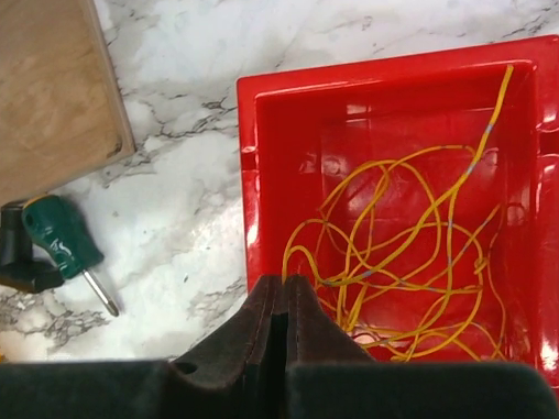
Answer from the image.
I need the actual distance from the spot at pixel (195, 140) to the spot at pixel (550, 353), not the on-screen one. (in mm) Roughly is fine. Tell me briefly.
Roughly 225 mm in a straight line.

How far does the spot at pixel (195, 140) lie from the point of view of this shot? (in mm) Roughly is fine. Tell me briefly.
Somewhere near 283 mm.

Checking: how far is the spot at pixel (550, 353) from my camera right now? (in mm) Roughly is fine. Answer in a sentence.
It's roughly 143 mm from the lens.

